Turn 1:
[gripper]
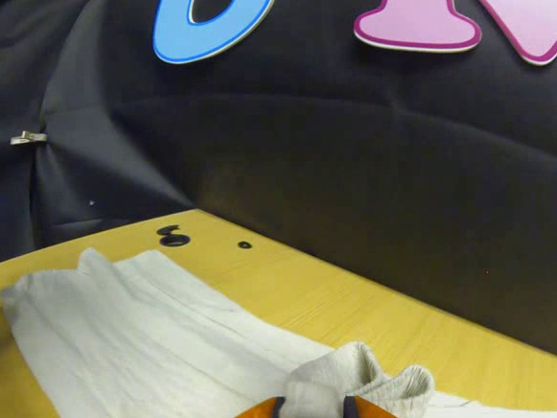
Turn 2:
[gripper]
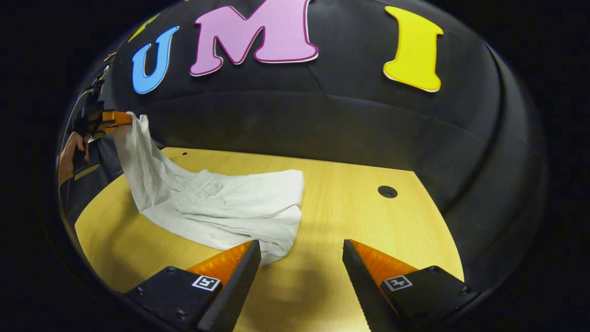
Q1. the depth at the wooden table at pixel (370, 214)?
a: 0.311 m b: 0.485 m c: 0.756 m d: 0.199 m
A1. a: 0.311 m

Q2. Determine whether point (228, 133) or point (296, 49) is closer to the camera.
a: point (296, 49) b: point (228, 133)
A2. a: point (296, 49)

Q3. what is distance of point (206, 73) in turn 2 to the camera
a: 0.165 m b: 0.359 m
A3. b: 0.359 m

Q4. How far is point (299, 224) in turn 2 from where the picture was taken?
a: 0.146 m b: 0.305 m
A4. b: 0.305 m

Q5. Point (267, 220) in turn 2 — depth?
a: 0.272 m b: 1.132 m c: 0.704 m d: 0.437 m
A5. a: 0.272 m

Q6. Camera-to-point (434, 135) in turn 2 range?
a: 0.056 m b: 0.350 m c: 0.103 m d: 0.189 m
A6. b: 0.350 m

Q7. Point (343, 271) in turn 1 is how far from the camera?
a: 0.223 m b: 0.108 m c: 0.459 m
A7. c: 0.459 m

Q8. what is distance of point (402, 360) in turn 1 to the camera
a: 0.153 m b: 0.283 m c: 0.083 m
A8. b: 0.283 m

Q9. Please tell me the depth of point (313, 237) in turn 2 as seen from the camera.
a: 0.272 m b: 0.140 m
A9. a: 0.272 m

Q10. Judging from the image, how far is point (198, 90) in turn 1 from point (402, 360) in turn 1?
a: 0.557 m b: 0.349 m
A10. a: 0.557 m

